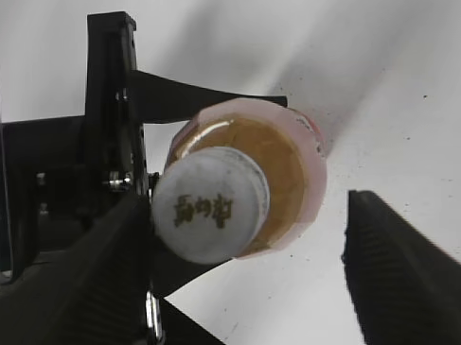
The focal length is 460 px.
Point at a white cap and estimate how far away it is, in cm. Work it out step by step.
Position in the image: (210, 196)
Edges: (176, 252), (244, 154)
Size in the image = √((244 - 176)² + (252 - 154)²) = 119 px
Real size ≈ 3.2 cm
Depth = focal length · real size / size in the image = 460 · 3.2 / 119 = 12.4 cm
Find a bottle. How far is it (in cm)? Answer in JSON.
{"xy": [239, 190], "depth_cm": 11.7}
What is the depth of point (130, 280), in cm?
10.0
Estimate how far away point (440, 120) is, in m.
0.313
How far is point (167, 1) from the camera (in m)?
0.348
